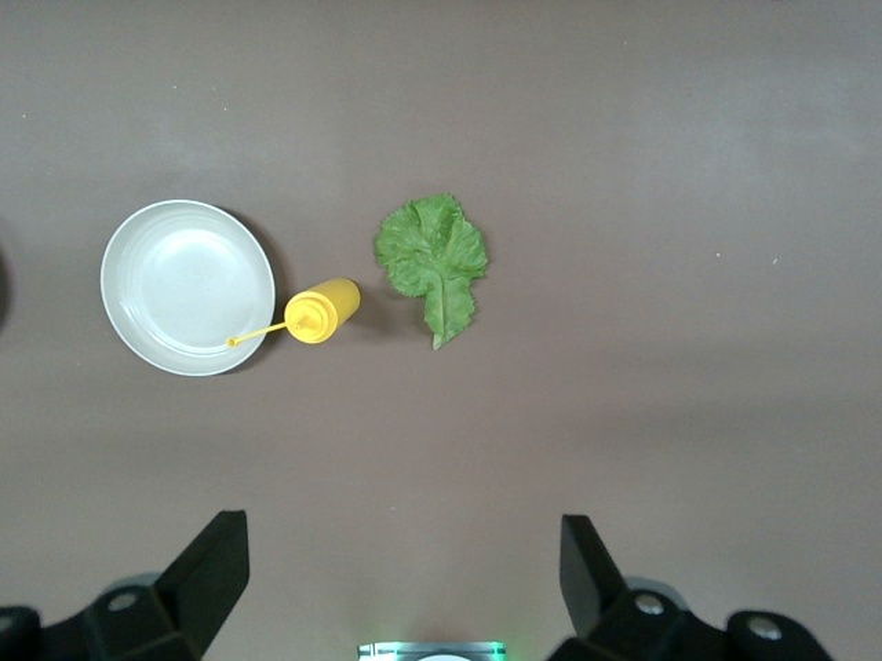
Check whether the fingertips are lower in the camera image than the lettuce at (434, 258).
yes
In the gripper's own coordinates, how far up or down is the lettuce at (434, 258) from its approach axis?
3.6 inches up
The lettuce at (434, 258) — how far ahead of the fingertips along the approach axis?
about 17.3 inches
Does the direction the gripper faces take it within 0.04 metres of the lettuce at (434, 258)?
no
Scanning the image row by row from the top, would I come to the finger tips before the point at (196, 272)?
no
